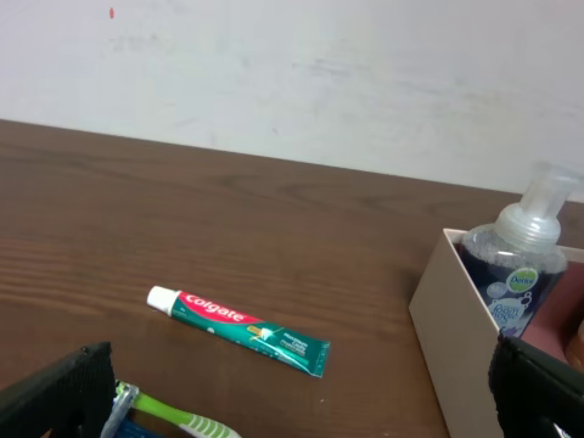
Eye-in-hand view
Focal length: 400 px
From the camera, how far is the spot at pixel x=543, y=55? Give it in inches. 21.5 in
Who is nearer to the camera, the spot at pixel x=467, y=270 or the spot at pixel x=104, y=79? the spot at pixel x=467, y=270
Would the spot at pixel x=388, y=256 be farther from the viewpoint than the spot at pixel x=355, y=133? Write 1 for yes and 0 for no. 0
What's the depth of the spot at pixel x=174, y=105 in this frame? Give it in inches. 22.3 in
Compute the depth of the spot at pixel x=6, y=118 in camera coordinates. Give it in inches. 22.4 in
